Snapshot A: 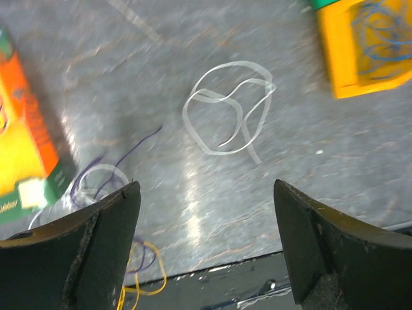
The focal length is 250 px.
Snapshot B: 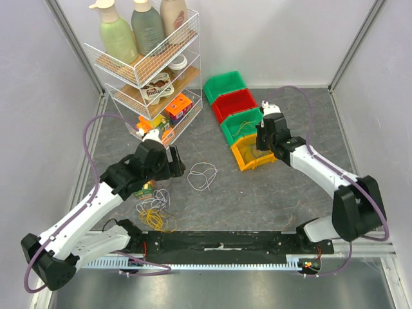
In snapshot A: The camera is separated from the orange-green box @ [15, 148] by two hundred millimetres.
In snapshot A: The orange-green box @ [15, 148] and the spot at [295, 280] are two hundred eighteen millimetres apart.
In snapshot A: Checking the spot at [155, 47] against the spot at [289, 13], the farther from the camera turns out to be the spot at [289, 13].
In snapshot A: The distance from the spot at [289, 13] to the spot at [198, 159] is two hundred thirty millimetres.
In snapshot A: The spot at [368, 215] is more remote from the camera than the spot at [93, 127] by one hundred sixty-six millimetres.
